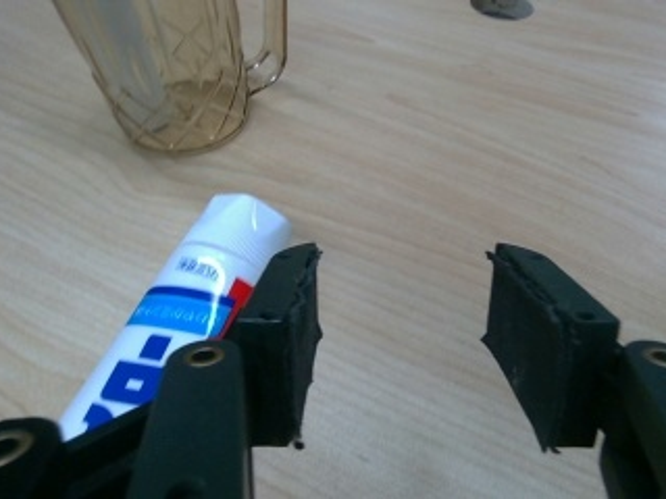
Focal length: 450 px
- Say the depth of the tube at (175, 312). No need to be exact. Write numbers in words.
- fourteen centimetres
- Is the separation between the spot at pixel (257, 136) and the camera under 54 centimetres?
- yes
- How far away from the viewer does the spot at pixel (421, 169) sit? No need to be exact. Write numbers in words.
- twenty-three centimetres
